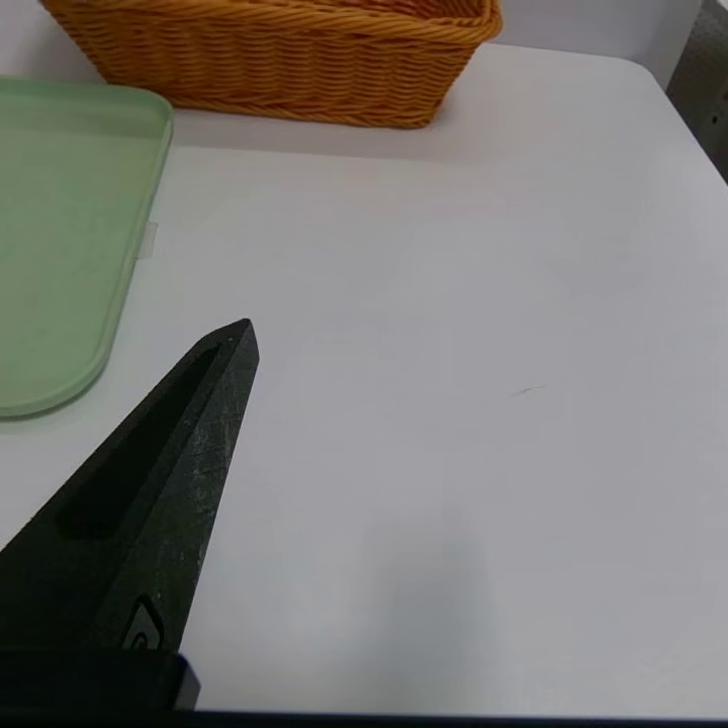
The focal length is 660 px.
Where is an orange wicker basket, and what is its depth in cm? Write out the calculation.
Position in the image: (350, 62)
Endpoints: (93, 63), (466, 63)
Size in the image = 466 - 93 = 373 px
Actual size ~ 23.8 cm
Depth = focal length * actual size / size in the image = 660 * 23.8 / 373 = 42.1 cm
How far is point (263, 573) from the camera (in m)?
0.247
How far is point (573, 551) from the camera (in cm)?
27.3
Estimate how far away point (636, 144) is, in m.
0.510
